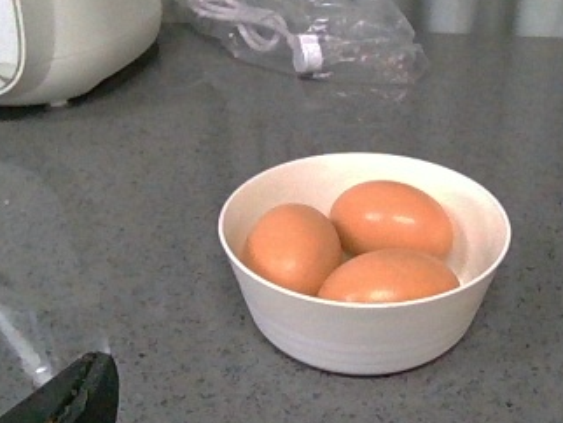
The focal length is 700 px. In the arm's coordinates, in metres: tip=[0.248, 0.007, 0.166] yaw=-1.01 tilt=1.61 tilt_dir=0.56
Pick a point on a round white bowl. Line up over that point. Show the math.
Round white bowl: pixel (366, 325)
Where the gripper would land: below the image
Gap right in the image ≈ 0.002 m
Gap up in the image ≈ 0.120 m
Image right, in the arm's axes = (cos(yaw), sin(yaw)) = (cos(-1.01), sin(-1.01)) = (0.532, -0.847)
Image up, in the arm's axes = (-sin(yaw), cos(yaw)) = (0.847, 0.532)
Move = gap right · image right + gap up · image up = 0.002 · (0.532, -0.847) + 0.120 · (0.847, 0.532) = (0.103, 0.062) m
Goal = tip + move = (0.248, 0.007) + (0.103, 0.062) = (0.351, 0.069) m
Length of the move = √(0.103² + 0.062²) = 0.120 m
Already lined up (within 0.02 m)? 0.120 ≥ 0.02, so no
